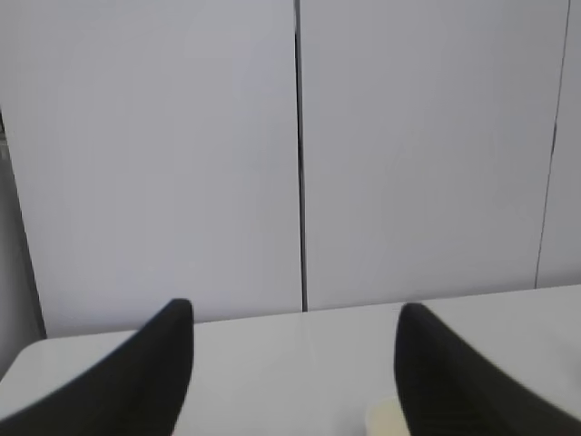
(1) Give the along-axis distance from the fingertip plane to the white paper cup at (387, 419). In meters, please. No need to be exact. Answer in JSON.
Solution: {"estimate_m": 0.18}
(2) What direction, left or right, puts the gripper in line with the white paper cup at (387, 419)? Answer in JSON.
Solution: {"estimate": "right"}
